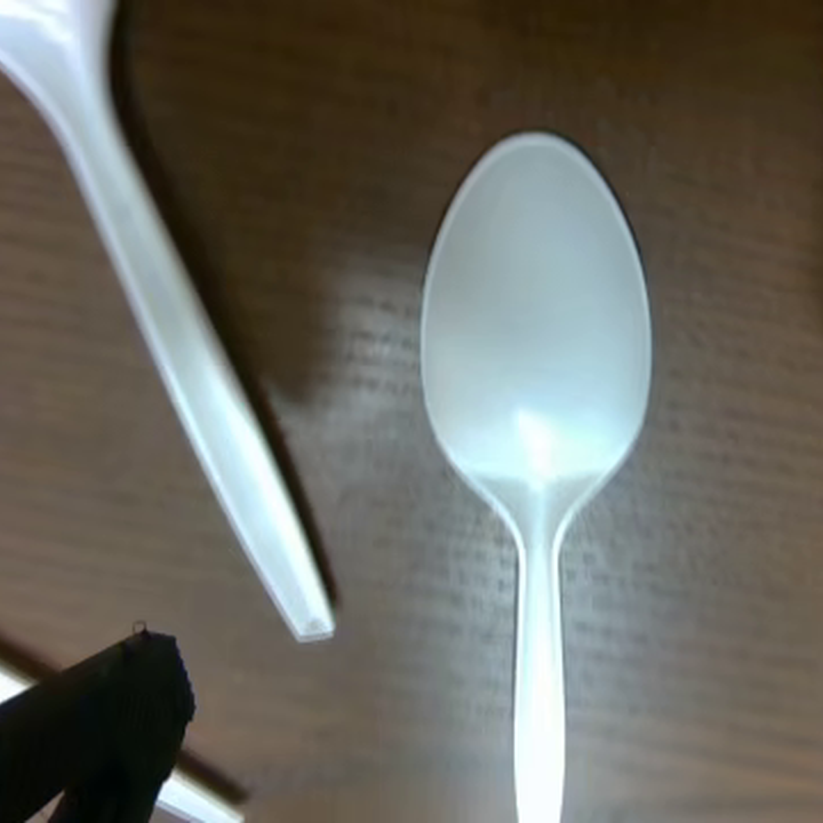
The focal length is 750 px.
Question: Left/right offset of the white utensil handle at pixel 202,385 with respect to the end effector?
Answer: left 53 mm

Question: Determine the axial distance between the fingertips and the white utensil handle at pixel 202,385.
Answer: about 43 mm

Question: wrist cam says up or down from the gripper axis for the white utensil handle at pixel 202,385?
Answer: up

